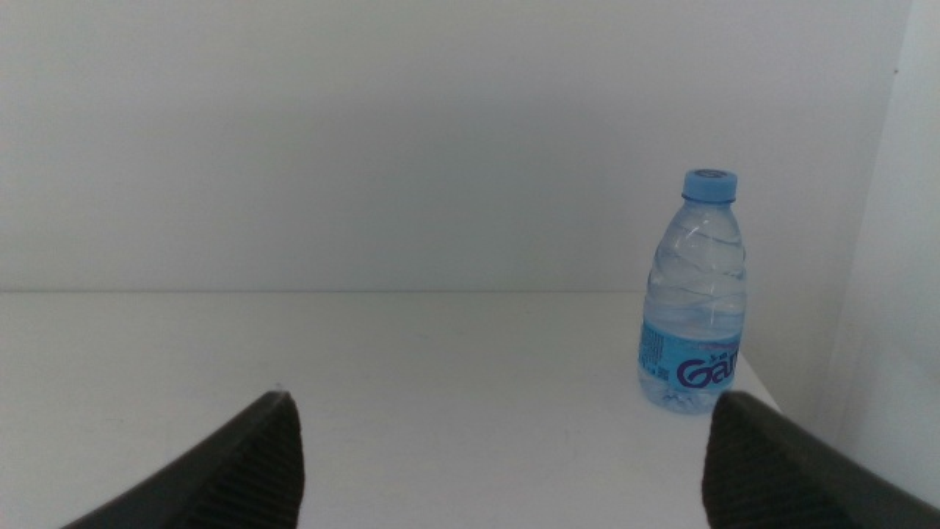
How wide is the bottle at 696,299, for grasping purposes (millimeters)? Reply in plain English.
Measured across, the bottle at 696,299 comes to 64 mm.
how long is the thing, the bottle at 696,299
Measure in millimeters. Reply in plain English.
A ruler laid along the bottle at 696,299 would read about 166 mm.
